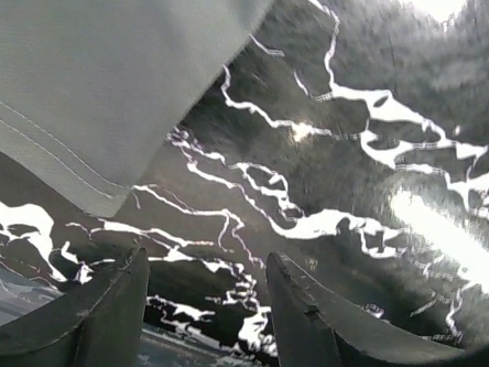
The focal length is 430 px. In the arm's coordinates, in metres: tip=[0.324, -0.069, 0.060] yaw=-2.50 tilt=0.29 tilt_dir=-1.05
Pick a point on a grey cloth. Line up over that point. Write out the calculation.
Grey cloth: at (63, 52)
Where the gripper would land: (205, 188)
Gap right in the picture ≈ -0.052 m
Gap up in the picture ≈ 0.060 m
Picture right, in the arm's axes = (cos(yaw), sin(yaw)) = (cos(-2.50), sin(-2.50)) = (-0.801, -0.598)
Picture up, in the arm's axes = (-sin(yaw), cos(yaw)) = (0.598, -0.801)
Move = gap right · picture right + gap up · picture up = -0.052 · (-0.801, -0.598) + 0.060 · (0.598, -0.801) = (0.078, -0.017) m
Target = tip + move = (0.324, -0.069) + (0.078, -0.017) = (0.402, -0.086) m
Length of the move = √(0.078² + (-0.017)²) = 0.080 m
Already lined up (within 0.02 m)? 0.080 ≥ 0.02, so no
